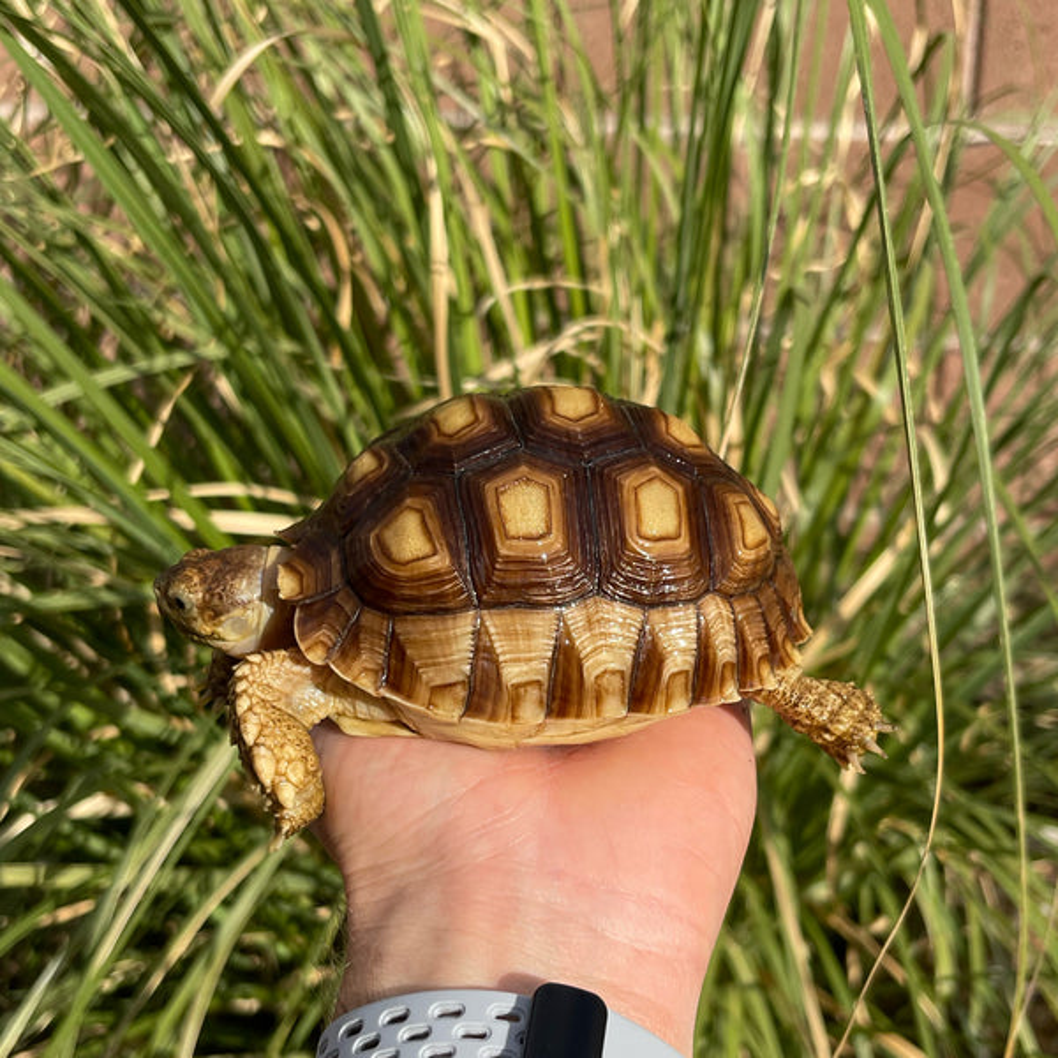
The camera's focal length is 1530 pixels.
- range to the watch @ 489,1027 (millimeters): 272
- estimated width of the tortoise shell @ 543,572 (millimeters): 71
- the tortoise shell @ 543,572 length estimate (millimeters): 102
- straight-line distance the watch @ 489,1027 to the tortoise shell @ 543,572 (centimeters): 9
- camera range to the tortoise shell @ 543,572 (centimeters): 30
